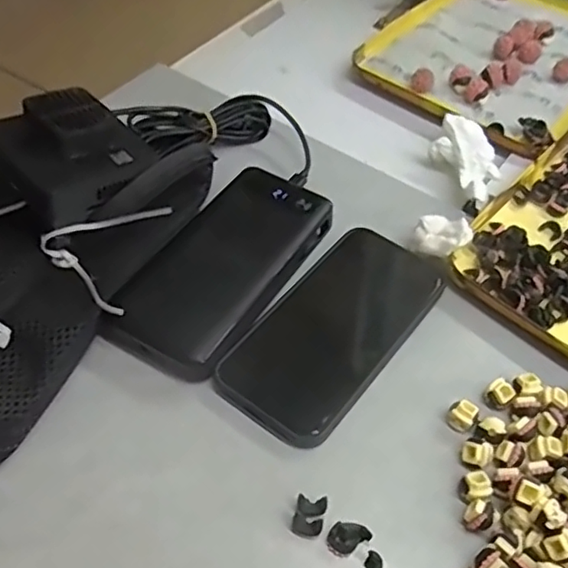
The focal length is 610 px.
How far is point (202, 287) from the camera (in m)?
0.378
